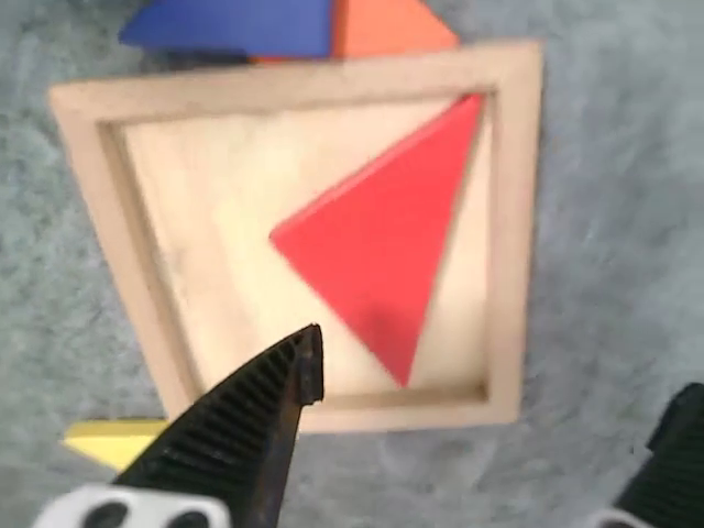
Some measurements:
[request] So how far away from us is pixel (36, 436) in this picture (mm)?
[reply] approximately 196 millimeters
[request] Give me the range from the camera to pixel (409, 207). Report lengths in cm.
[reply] approximately 14.4 centimeters
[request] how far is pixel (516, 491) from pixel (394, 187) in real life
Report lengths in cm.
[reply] approximately 14.6 centimeters
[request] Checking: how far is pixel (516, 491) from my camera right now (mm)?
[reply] approximately 208 millimeters
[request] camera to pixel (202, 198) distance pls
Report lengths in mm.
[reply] approximately 147 millimeters
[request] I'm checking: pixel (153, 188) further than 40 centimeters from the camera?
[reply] no
